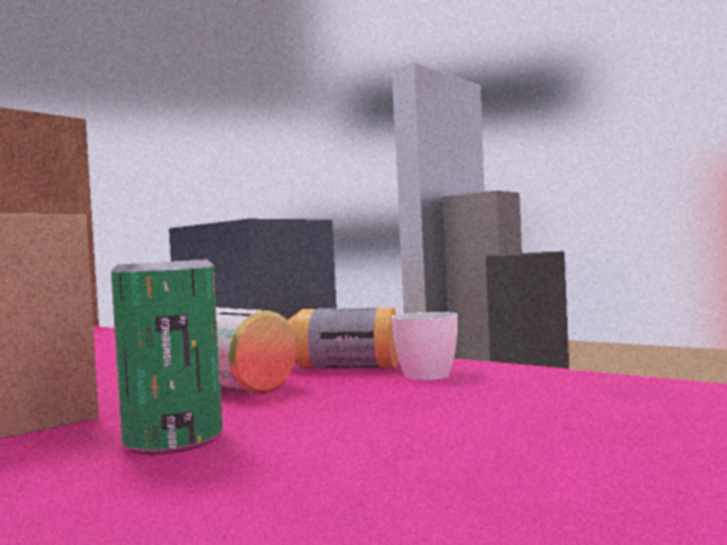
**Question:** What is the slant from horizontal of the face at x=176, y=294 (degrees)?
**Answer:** 90 deg

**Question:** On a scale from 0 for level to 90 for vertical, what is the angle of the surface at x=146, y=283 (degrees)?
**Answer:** 90 deg

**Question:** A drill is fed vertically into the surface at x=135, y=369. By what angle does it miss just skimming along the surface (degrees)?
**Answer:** 0 deg

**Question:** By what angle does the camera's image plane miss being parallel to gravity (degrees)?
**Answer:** 2 deg

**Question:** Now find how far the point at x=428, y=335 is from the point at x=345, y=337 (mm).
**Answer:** 96 millimeters

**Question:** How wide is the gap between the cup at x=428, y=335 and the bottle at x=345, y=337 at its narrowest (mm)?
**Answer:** 7 millimeters

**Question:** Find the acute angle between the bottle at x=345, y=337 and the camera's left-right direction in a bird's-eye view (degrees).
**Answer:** 12 deg

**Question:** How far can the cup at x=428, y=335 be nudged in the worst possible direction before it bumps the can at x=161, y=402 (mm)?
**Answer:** 193 millimeters

